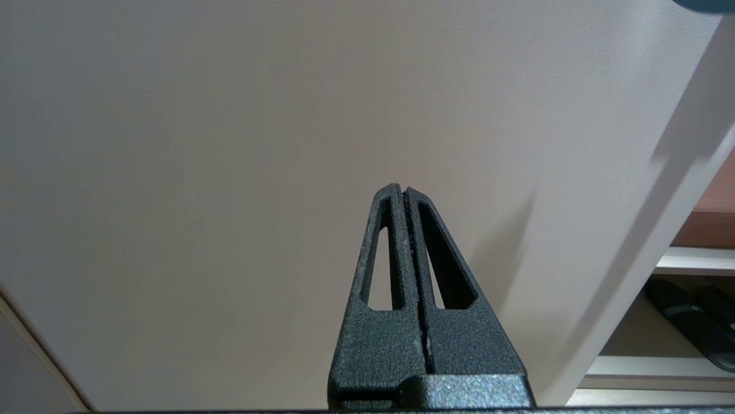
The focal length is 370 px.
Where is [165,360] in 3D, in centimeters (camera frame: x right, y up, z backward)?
(-34.0, -25.0, -62.3)

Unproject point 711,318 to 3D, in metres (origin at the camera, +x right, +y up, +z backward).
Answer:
(0.882, -0.275, -0.960)

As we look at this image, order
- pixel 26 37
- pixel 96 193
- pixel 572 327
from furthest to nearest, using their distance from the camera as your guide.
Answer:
pixel 572 327
pixel 96 193
pixel 26 37

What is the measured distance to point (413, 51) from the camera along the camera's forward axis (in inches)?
14.25

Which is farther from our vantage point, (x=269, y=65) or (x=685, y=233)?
(x=685, y=233)

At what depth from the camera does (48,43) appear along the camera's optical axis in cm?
35.0

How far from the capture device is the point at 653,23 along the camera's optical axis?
352 mm

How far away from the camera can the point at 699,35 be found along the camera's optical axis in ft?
1.179

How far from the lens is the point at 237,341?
60.1 centimetres

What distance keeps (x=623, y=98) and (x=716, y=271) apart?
0.491m

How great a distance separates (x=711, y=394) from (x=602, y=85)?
904mm

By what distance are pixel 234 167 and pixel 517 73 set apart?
0.319 m

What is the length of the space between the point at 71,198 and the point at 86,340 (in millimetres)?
281

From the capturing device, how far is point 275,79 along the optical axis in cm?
37.3

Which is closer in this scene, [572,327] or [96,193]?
[96,193]

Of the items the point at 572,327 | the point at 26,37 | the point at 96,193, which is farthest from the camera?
the point at 572,327

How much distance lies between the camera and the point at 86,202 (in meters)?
0.446

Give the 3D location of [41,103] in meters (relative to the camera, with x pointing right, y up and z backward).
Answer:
(-0.335, 0.110, -0.381)

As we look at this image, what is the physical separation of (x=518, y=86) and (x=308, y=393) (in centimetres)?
61.6

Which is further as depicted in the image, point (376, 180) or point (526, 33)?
point (376, 180)

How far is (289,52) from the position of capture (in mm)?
360

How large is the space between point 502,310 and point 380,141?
0.335 meters

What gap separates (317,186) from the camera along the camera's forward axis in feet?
1.450
